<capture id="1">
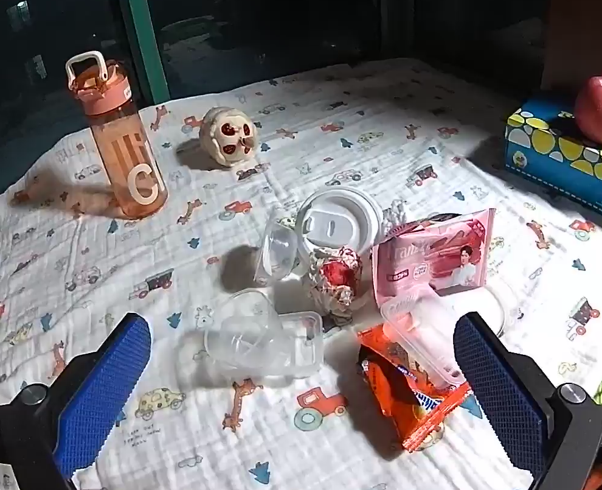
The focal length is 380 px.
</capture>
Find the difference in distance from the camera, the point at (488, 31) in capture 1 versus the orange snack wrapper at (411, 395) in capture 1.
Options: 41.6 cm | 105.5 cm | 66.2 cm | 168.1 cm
41.6 cm
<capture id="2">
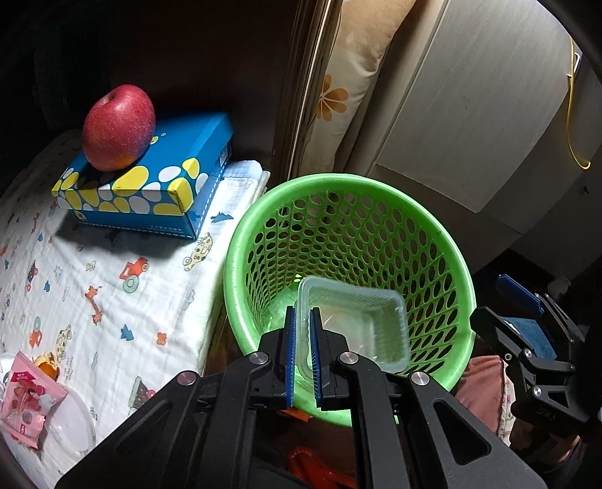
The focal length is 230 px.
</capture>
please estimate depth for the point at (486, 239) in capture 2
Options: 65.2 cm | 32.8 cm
65.2 cm
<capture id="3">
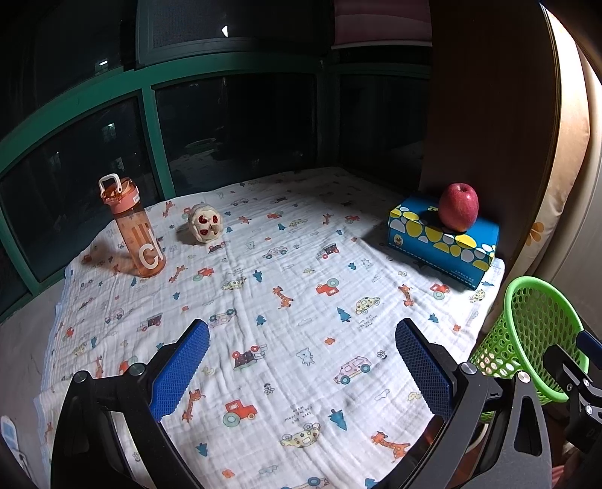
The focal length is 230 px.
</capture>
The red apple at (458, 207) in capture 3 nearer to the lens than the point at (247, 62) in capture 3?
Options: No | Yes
Yes
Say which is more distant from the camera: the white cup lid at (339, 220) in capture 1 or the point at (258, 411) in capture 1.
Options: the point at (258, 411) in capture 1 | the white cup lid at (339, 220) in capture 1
the white cup lid at (339, 220) in capture 1
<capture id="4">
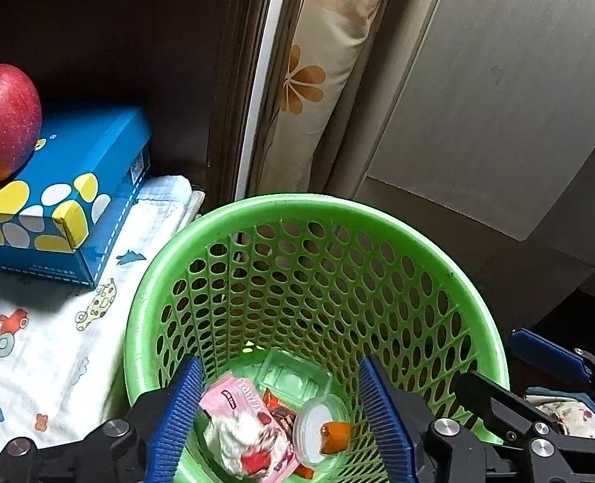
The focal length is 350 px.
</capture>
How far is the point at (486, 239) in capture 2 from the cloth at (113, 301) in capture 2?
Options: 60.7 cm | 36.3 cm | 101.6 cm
101.6 cm
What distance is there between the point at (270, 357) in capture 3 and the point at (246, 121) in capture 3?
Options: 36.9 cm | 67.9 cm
67.9 cm
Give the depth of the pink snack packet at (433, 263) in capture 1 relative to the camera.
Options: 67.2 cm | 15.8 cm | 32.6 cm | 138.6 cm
32.6 cm
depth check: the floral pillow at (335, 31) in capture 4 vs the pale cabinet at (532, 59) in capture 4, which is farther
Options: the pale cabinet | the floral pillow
the floral pillow
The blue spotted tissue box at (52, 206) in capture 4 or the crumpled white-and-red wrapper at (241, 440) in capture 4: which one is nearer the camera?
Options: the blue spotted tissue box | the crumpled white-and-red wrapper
the blue spotted tissue box
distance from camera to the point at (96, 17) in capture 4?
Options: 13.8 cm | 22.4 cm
22.4 cm
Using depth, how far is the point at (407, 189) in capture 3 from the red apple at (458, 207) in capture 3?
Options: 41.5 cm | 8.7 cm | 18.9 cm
41.5 cm
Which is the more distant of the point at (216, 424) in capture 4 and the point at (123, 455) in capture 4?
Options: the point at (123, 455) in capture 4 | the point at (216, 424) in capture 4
the point at (216, 424) in capture 4
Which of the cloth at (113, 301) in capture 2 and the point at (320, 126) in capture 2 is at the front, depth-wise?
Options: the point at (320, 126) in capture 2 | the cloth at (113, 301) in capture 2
the cloth at (113, 301) in capture 2
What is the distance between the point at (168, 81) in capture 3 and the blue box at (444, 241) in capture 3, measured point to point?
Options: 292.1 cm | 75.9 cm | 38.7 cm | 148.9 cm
75.9 cm
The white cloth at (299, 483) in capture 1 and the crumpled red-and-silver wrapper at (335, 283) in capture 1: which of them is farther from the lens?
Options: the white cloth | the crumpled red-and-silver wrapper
the crumpled red-and-silver wrapper
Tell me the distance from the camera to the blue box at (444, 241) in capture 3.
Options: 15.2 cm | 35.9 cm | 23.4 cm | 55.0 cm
35.9 cm
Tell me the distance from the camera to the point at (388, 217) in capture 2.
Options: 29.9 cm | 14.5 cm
29.9 cm
